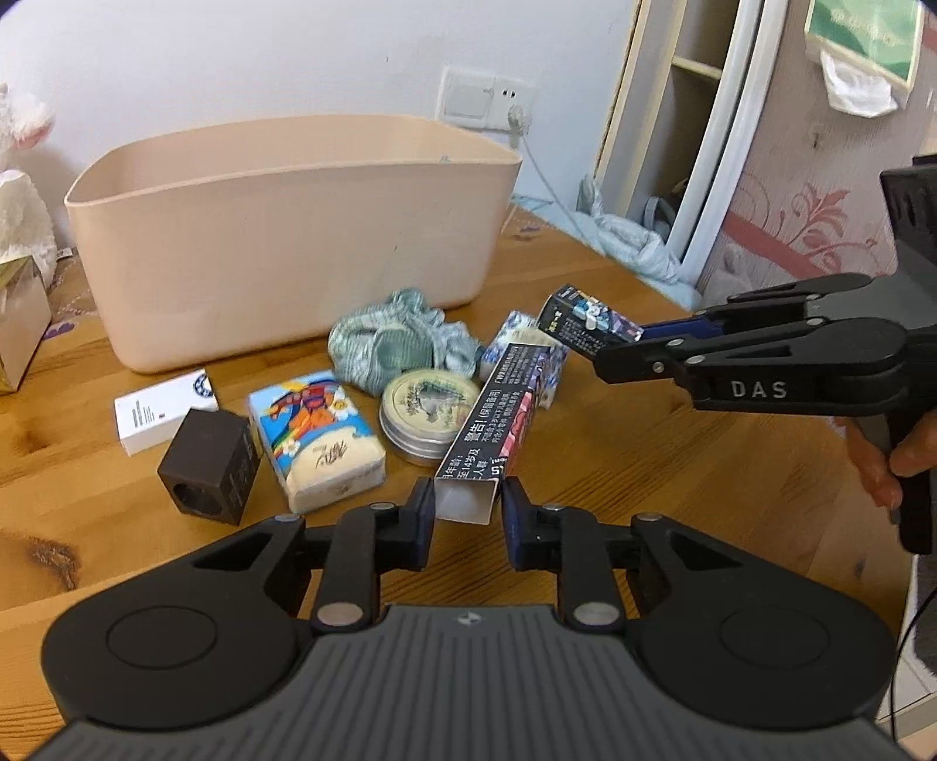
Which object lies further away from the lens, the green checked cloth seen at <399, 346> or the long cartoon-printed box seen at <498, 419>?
It's the green checked cloth.

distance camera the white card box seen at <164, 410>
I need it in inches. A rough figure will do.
That's 7 inches.

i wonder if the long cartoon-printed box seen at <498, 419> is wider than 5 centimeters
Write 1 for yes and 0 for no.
0

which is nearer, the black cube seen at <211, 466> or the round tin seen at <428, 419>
The black cube is closest.

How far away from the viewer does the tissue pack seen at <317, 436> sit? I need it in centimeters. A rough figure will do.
The tissue pack seen at <317, 436> sits about 19 centimeters away.

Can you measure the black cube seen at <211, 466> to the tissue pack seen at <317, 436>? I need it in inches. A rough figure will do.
Approximately 2 inches.

